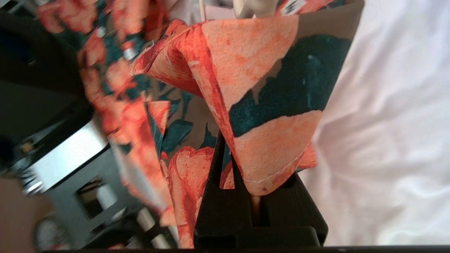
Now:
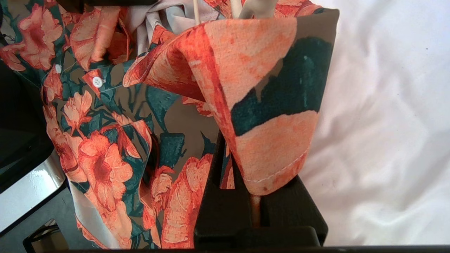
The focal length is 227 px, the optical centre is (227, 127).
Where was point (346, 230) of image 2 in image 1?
[388, 199]
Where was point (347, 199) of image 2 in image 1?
[392, 171]
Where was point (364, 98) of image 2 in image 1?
[423, 78]
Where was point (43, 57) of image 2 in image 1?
[83, 19]
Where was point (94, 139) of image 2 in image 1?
[138, 104]
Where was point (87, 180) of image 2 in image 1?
[128, 143]
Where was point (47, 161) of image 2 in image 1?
[91, 123]
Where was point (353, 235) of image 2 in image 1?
[394, 204]
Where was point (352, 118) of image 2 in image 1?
[407, 97]
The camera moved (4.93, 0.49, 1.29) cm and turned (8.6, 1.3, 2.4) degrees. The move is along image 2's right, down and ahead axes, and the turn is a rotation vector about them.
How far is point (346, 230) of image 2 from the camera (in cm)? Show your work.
Same point in image 1: (388, 199)
Lens distortion: small
Without the rotation = (388, 199) rotated by (-8.6, -1.3, -2.4) degrees = (393, 230)
Parallax in x = 393 − 346 = 47 px
Pixels from centre = 393 − 227 = 166 px
Depth = (focal length × move right − pixels from centre × move ahead) ÷ parallax = (227 × 4.93 − 166 × 1.29) ÷ 47 = (1119.11 − 214.14) ÷ 47 = 904.97 ÷ 47 = 19.3 cm
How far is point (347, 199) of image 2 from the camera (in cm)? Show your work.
Same point in image 1: (392, 171)
Lens distortion: small
Without the rotation = (392, 171) rotated by (-8.6, -1.3, -2.4) degrees = (393, 199)
Parallax in x = 393 − 347 = 46 px
Pixels from centre = 393 − 227 = 166 px
Depth = (focal length × move right − pixels from centre × move ahead) ÷ parallax = (227 × 4.93 − 166 × 1.29) ÷ 46 = (1119.11 − 214.14) ÷ 46 = 904.97 ÷ 46 = 19.7 cm
